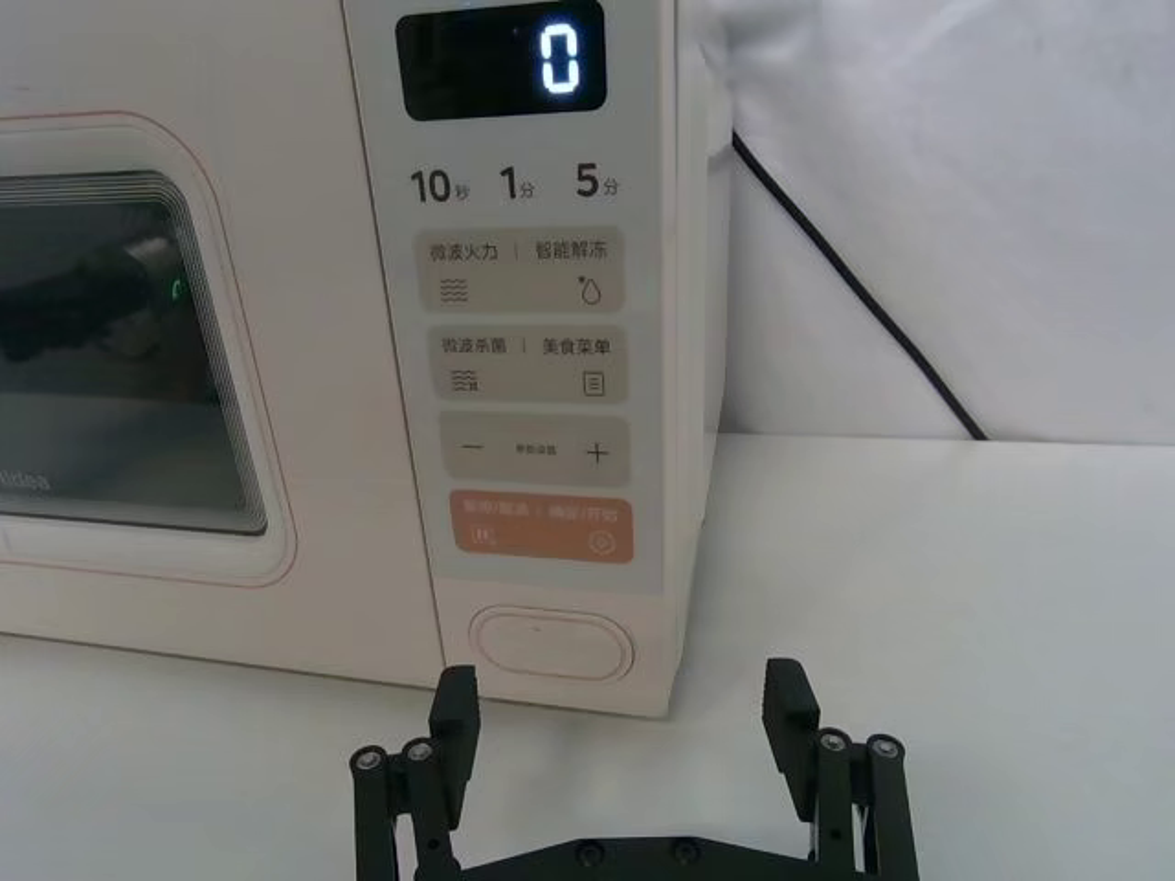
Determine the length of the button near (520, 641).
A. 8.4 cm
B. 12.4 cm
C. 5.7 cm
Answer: C.
